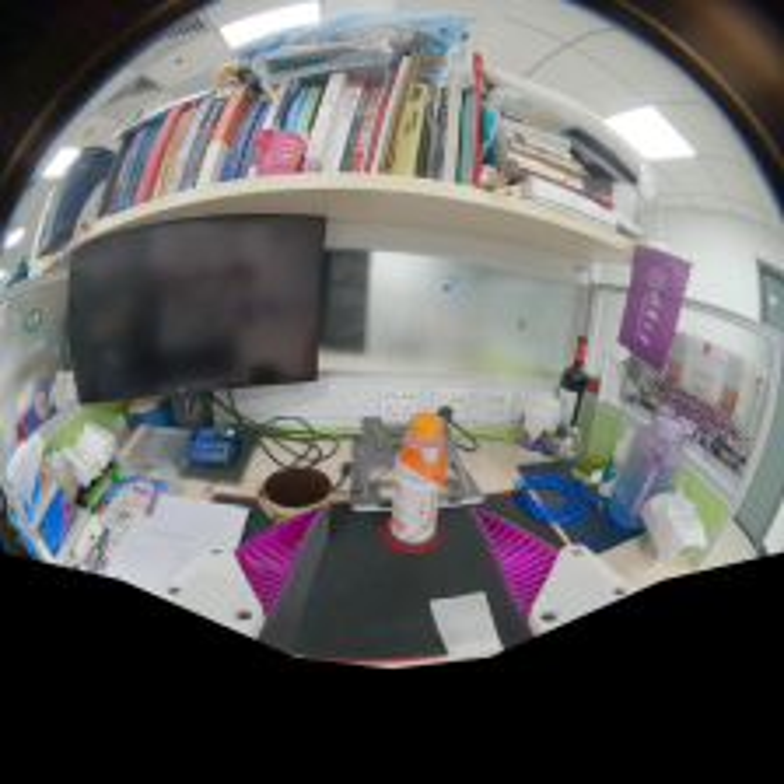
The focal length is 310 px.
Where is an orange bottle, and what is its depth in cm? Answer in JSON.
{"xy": [421, 470], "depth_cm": 35.6}
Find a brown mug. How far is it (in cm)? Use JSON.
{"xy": [288, 495], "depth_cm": 40.5}
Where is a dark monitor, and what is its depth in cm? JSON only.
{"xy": [225, 299], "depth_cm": 46.2}
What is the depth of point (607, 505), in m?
0.450
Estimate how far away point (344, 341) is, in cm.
63.4
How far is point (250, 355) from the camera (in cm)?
52.1
